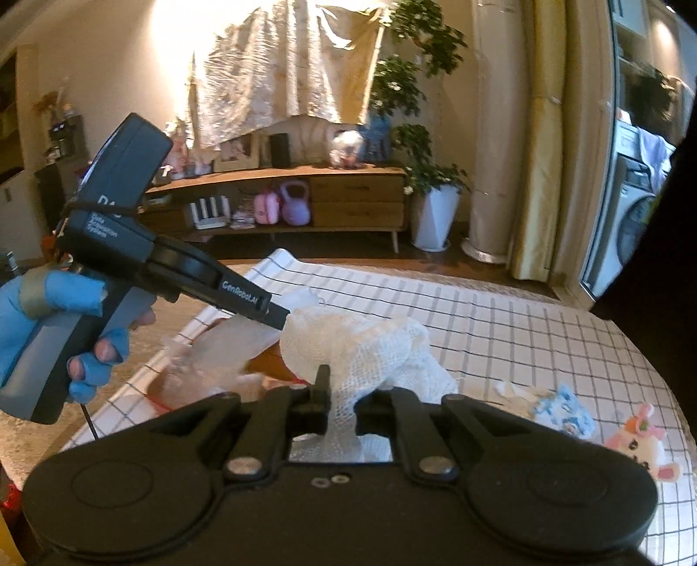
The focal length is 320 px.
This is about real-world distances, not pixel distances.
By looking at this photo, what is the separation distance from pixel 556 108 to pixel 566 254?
733 mm

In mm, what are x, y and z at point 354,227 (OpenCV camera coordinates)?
(65, -389, 1794)

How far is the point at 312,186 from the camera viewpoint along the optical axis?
5.532 ft

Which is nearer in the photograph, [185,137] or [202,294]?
[202,294]

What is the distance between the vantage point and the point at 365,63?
146.8 centimetres

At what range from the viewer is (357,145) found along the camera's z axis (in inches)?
65.29

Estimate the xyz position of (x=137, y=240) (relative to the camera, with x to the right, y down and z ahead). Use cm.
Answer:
(-12.3, -3.4, 16.5)

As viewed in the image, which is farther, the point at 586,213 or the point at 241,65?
the point at 241,65

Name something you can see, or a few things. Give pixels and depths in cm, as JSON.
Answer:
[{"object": "box", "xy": [270, 365], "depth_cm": 47.4}, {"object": "white gauze cloth", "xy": [370, 343], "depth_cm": 11.3}]

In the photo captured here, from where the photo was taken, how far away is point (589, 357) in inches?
17.33

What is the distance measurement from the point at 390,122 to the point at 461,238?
2.761 feet

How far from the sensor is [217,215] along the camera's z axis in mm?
1978

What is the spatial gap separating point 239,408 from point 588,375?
1.798ft

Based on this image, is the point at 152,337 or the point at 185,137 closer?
the point at 152,337

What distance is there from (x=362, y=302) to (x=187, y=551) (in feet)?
1.937

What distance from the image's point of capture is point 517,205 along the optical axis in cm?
148.7

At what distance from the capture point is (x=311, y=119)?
1.771m

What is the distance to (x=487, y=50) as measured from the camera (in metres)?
1.135
